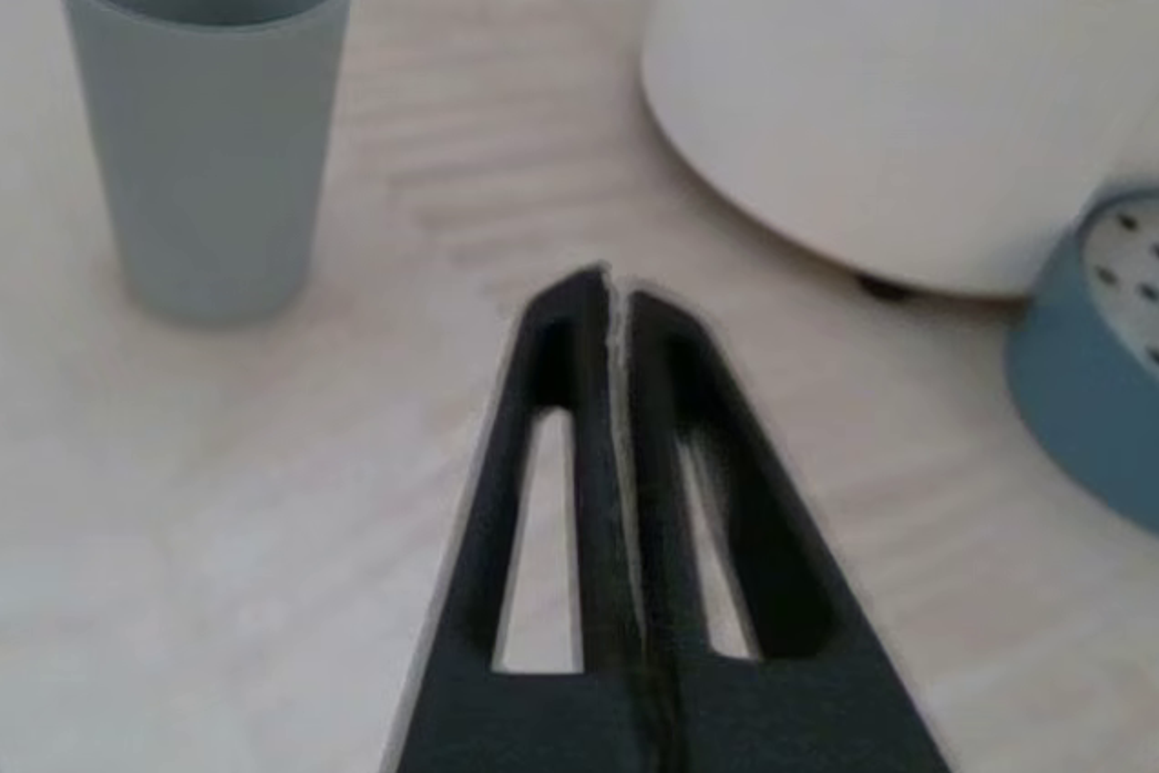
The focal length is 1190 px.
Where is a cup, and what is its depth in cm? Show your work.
Pixel: (212, 108)
Opposite edges: (84, 103), (334, 103)
Size in pixels = 334 - 84 = 250 px
True size ≈ 6.7 cm
Distance from the camera = focal length · true size / size in pixels = 1190 · 6.7 / 250 = 31.9 cm
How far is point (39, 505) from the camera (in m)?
0.318
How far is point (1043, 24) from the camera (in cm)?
34.1
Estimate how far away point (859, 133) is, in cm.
38.6
